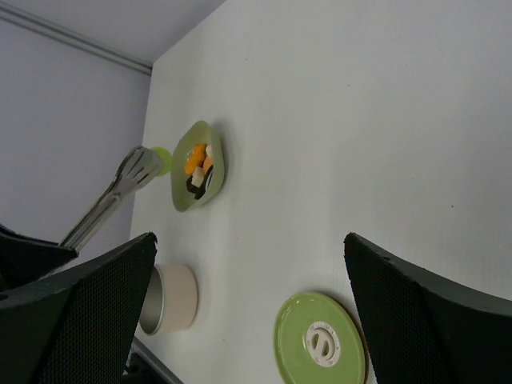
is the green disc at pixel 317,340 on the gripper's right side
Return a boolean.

true

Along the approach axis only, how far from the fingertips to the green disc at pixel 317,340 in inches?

0.4

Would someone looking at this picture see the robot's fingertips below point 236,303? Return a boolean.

false

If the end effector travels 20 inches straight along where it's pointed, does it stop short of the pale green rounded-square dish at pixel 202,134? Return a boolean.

false

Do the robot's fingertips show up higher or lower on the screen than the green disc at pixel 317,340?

higher

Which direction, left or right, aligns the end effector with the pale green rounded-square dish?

left

